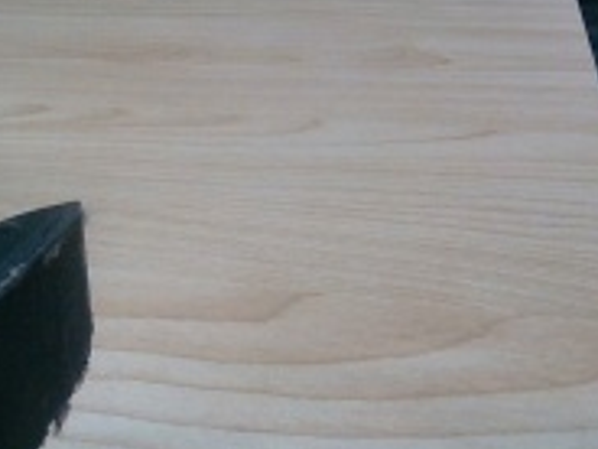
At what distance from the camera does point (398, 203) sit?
0.227 m

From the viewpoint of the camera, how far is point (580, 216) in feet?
0.709

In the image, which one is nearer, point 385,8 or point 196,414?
point 196,414

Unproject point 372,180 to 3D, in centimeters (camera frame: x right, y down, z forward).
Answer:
(2.5, -1.5, 24.0)

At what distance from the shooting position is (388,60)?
0.316 metres

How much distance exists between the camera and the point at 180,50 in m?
0.340

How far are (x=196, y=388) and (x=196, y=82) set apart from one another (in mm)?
173

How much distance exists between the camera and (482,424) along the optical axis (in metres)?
0.158

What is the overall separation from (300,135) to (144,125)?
0.064 meters

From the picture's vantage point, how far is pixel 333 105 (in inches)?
11.21

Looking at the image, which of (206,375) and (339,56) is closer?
(206,375)

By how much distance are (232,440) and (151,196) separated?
0.345 feet

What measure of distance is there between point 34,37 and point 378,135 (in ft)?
0.681

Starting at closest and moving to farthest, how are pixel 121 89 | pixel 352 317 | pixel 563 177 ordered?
pixel 352 317, pixel 563 177, pixel 121 89

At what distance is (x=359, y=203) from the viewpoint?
0.749ft

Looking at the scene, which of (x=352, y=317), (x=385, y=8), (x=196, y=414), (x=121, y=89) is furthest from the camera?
(x=385, y=8)

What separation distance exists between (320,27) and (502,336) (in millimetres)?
219

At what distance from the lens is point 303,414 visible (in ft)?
0.535

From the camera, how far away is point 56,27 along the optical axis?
377 millimetres

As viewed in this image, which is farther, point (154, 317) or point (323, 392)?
point (154, 317)

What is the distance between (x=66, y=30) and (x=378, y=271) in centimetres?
25.0

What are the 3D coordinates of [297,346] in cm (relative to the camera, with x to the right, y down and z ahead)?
(0.0, 3.1, 18.0)

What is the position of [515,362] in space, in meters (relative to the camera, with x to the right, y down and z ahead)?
(0.052, 0.033, 0.172)
